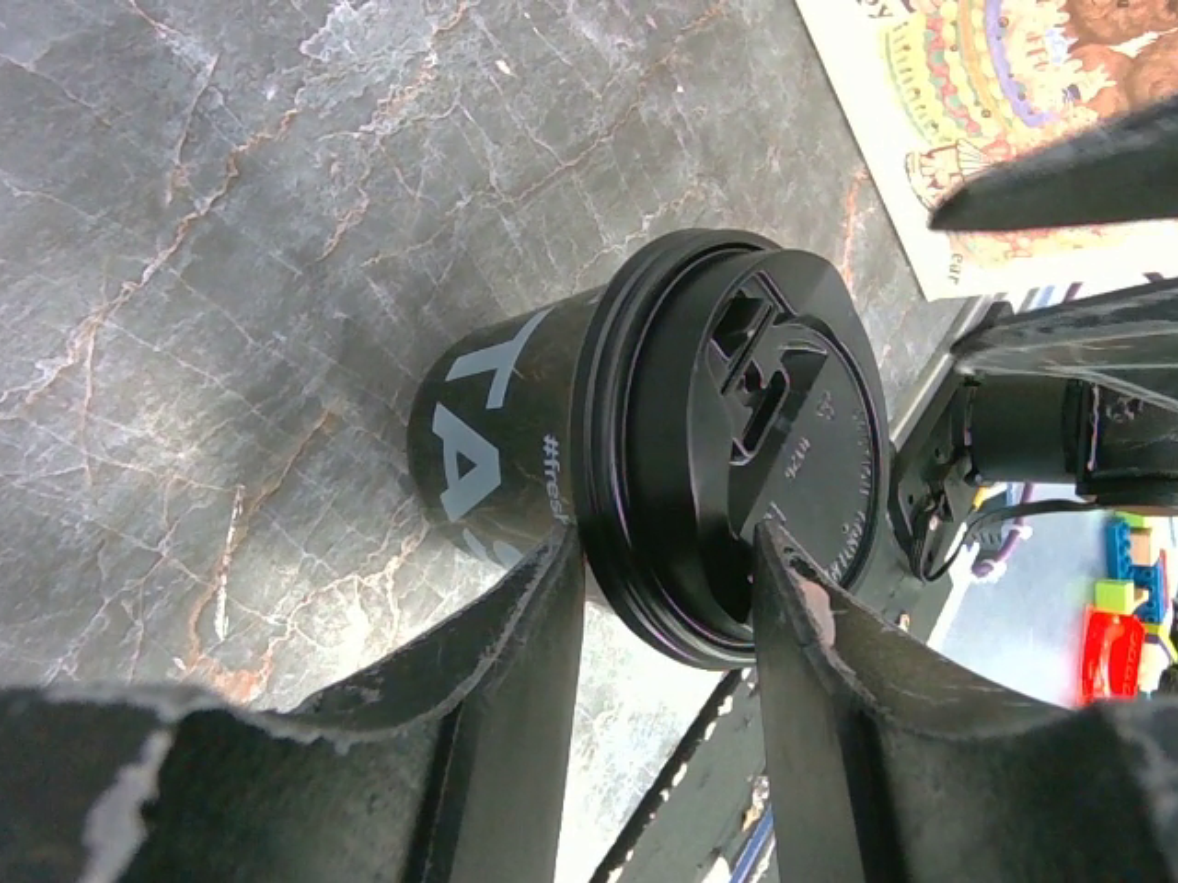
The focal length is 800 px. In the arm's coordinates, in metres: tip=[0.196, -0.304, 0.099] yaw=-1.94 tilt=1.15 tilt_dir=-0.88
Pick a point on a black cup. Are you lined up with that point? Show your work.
Black cup: pixel (659, 412)
Going straight down, the gripper lands at: (664, 542)
Offset right in the picture ≈ -0.012 m
Offset up in the picture ≈ 0.023 m
Picture right, in the arm's axes = (cos(yaw), sin(yaw)) = (cos(-1.94), sin(-1.94)) = (-0.361, -0.933)
Picture up, in the arm's axes = (-sin(yaw), cos(yaw)) = (0.933, -0.361)
Move = offset right × picture right + offset up × picture up = -0.012 × (-0.361, -0.933) + 0.023 × (0.933, -0.361) = (0.026, 0.003) m
New position = tip + move = (0.196, -0.304) + (0.026, 0.003) = (0.222, -0.301) m
Distance to move = √(0.026² + 0.003²) = 0.026 m
Lined up (within 0.02 m)? 0.026 ≥ 0.02, so no
